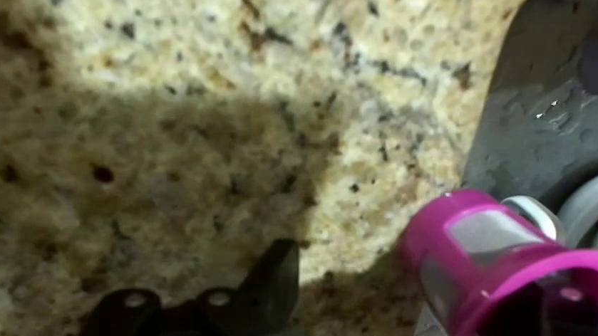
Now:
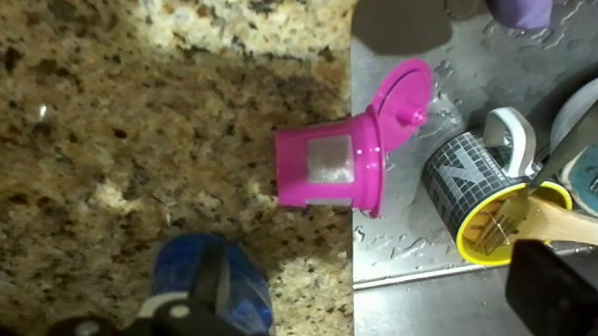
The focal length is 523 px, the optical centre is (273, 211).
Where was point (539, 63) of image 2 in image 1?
[551, 151]
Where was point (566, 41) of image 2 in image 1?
[580, 130]
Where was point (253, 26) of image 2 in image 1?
[373, 10]
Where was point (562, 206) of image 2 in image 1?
hidden
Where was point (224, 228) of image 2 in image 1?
out of view
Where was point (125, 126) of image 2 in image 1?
[116, 160]
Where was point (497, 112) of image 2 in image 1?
[514, 200]
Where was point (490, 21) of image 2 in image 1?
[513, 98]
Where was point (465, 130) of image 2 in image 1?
hidden
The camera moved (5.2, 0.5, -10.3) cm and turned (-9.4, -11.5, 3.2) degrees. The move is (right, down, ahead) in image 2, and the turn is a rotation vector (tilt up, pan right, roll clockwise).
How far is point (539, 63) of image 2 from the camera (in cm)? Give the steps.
Match in image 1: (551, 151)
Lens distortion: small
Without the rotation = (551, 151) rotated by (9.4, 11.5, -3.2) degrees = (712, 24)
Shift in x = 712 - 539 = 173 px
Pixels from centre = 712 - 273 = 439 px
Depth = (focal length · move right - pixels from centre · move ahead) / shift = (523 · 5.2 - 439 · (-10.3)) / 173 = (2719.6 - (-4521.7)) / 173 = 7241.3 / 173 = 41.9 cm
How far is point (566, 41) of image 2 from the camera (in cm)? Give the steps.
Match in image 1: (580, 130)
Lens distortion: small
Without the rotation = (580, 130) rotated by (9.4, 11.5, -3.2) degrees = (754, -7)
Shift in x = 754 - 566 = 188 px
Pixels from centre = 754 - 273 = 481 px
Depth = (focal length · move right - pixels from centre · move ahead) / shift = (523 · 5.2 - 481 · (-10.3)) / 188 = (2719.6 - (-4954.3)) / 188 = 7673.9 / 188 = 40.8 cm
